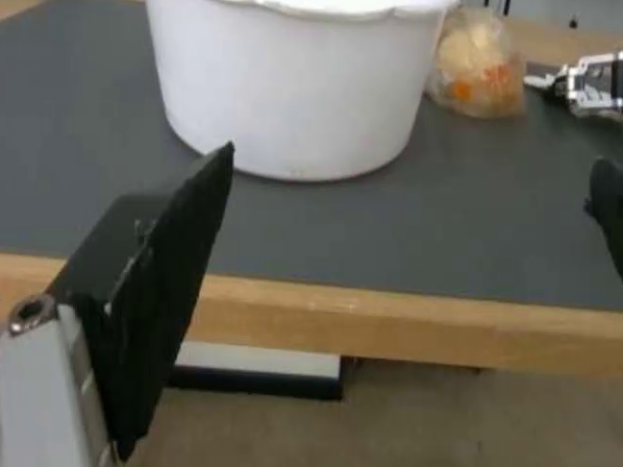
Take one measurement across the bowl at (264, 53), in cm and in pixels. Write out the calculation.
Actual span ≈ 18.2 cm
Opposite edges: (151, 39), (429, 74)
Apparent span = √((429 − 151)² + (74 − 39)²) = 280 px
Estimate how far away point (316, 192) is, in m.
0.297
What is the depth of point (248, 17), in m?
0.245
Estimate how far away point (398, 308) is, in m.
0.236
